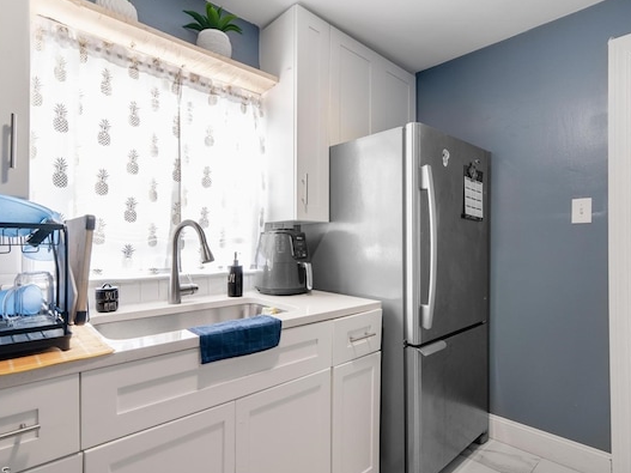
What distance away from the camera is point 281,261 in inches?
72.8

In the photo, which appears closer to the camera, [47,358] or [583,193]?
[47,358]

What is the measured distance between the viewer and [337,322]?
1.51 metres

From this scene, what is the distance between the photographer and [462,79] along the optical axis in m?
2.41

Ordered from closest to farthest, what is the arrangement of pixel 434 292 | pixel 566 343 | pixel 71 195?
pixel 71 195, pixel 434 292, pixel 566 343

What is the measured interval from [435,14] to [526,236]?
137 cm

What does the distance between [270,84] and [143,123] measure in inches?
28.2

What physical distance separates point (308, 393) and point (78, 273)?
957mm

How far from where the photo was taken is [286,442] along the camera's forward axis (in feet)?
4.32

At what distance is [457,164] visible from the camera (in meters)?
1.89

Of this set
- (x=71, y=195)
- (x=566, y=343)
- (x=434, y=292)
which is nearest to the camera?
(x=71, y=195)

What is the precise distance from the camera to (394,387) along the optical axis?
1.70 m

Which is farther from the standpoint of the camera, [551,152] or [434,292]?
[551,152]

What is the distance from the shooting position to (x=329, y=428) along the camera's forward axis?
1484mm

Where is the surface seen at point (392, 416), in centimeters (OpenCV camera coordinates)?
(36, 85, 170)

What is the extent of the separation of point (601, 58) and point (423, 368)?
6.07 ft

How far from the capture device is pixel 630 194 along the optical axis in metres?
1.76

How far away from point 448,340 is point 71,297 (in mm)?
1672

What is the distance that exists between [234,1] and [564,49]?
1.84 m

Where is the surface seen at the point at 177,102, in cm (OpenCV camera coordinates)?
(-68, -67, 173)

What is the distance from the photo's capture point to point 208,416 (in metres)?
1.11

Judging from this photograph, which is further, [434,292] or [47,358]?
[434,292]

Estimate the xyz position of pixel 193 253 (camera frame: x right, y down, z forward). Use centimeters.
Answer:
(-61, 8, 177)
